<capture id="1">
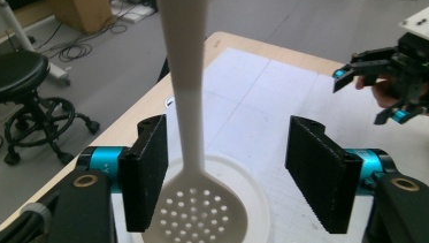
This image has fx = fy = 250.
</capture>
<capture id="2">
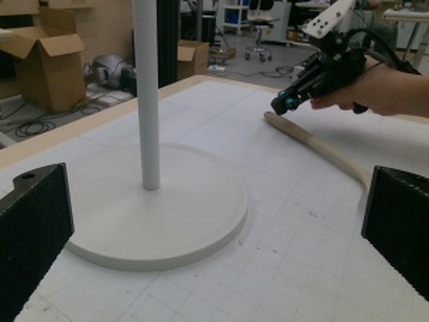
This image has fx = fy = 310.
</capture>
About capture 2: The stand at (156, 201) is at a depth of 0.31 meters.
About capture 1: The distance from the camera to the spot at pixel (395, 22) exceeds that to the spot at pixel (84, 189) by 2.01 meters.
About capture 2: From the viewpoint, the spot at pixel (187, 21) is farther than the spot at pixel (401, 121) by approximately 2.64 meters.
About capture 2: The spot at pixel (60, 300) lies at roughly 0.21 meters from the camera.
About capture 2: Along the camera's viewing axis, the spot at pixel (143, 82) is 0.26 meters out.
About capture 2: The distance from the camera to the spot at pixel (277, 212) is 0.33 meters.
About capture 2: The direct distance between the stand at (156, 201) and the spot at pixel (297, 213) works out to 0.15 meters.
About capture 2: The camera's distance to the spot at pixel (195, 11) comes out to 3.10 meters.
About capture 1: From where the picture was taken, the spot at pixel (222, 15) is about 2.16 meters away.
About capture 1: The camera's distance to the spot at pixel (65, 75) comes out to 1.52 meters.
